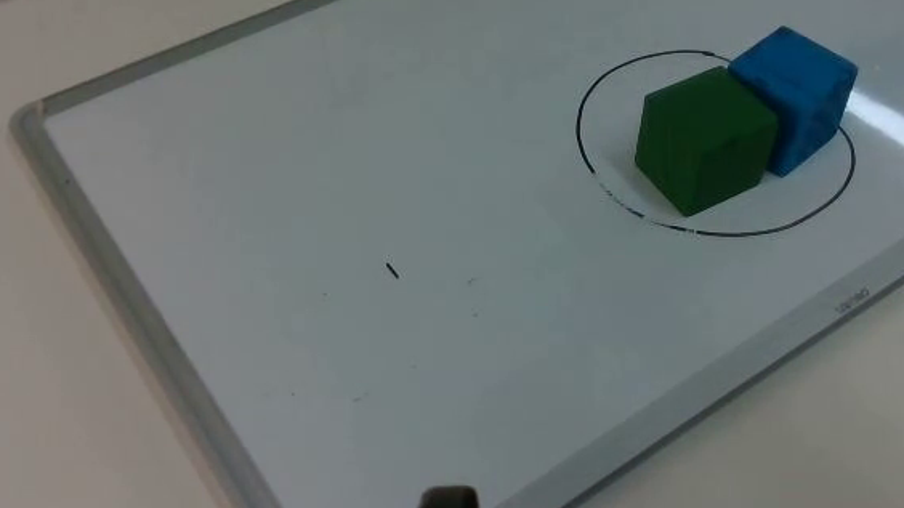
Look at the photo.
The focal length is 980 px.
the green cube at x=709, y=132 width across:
2.8 in
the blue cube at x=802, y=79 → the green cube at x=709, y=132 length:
2.6 in
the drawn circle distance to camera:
21.0 in
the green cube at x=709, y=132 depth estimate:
19.2 in
